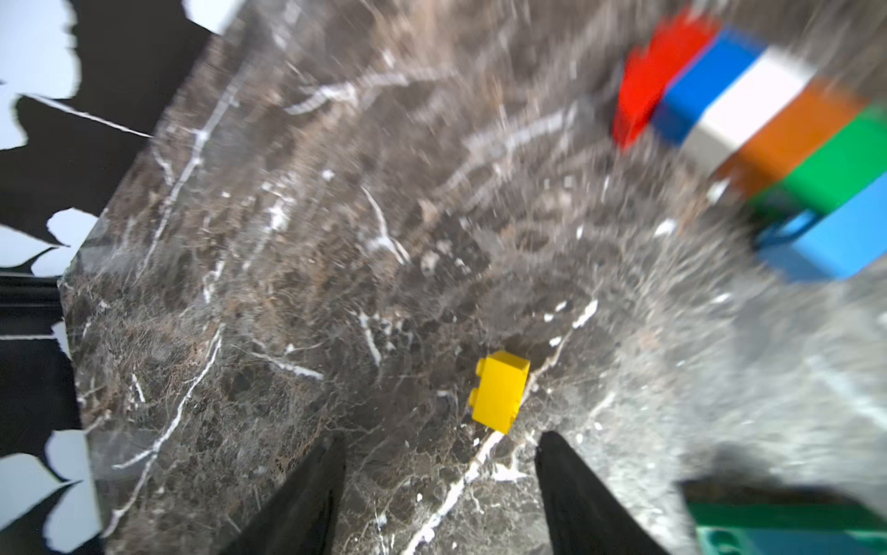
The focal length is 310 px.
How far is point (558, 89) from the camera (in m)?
0.195
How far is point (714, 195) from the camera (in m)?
0.157
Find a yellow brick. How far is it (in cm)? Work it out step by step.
Pixel: (499, 391)
Endpoints: (478, 386), (522, 397)
Size in pixels = sqrt((522 - 478)**2 + (397 - 386)**2) = 45 px
True size ~ 2.3 cm
Depth = focal length * true size / size in pixels = 310 * 2.3 / 45 = 15.8 cm
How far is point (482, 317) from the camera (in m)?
0.200
